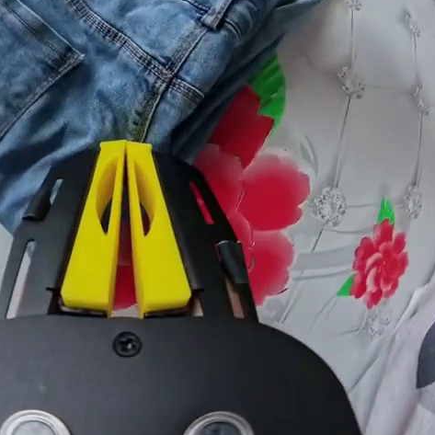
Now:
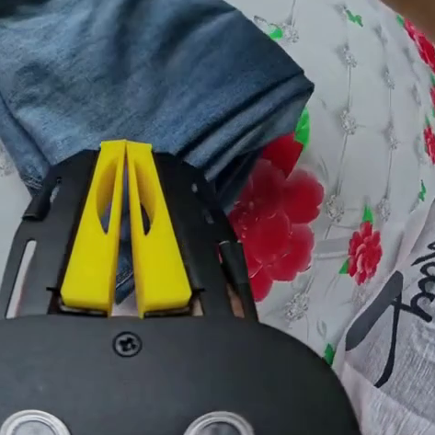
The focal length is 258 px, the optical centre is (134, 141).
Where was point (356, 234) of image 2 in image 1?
[364, 239]
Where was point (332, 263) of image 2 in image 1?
[323, 281]
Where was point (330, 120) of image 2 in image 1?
[321, 80]
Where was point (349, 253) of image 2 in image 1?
[353, 266]
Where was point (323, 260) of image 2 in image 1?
[308, 278]
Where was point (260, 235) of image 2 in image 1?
hidden
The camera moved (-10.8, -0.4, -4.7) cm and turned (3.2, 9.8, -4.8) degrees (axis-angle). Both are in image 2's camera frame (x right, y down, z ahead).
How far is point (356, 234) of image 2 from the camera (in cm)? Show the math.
Match in image 1: (364, 239)
Lens distortion: too large to triangulate
Depth by eye ~ 23.0 cm
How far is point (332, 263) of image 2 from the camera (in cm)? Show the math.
Match in image 1: (323, 281)
Lens distortion: too large to triangulate
Depth by eye ~ 21.9 cm
